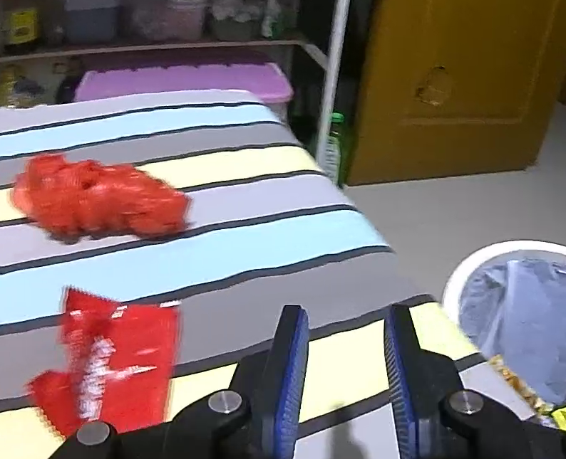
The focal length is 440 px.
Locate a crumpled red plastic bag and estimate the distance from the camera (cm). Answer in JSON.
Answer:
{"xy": [98, 196], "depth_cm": 26.6}

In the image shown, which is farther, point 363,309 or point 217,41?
point 217,41

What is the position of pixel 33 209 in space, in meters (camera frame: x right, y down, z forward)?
(-0.174, -0.011, 0.269)

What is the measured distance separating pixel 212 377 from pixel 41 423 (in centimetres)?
9.4

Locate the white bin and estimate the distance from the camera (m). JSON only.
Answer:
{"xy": [534, 257], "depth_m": 0.382}

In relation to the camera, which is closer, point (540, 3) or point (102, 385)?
point (102, 385)

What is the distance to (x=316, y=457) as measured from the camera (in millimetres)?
179

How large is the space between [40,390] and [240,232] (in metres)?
0.174

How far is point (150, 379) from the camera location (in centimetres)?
20.6

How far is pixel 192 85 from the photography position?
1.035 metres

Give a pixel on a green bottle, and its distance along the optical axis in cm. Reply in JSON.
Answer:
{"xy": [331, 148], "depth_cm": 117.8}

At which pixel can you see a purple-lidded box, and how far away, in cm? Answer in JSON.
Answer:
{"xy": [184, 80], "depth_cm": 105.5}

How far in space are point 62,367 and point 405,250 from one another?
1.007m

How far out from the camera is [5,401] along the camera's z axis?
182 millimetres

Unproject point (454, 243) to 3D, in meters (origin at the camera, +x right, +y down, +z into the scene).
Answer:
(0.471, 0.041, 1.149)

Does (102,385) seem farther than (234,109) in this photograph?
No

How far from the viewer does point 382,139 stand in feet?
4.058

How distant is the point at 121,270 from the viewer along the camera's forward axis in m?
0.264

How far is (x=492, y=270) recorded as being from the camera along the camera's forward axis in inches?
14.84

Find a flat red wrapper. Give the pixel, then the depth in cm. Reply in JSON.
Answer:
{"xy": [110, 360], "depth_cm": 21.0}

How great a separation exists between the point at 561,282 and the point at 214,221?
344mm

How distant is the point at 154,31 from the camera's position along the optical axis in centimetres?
108.5
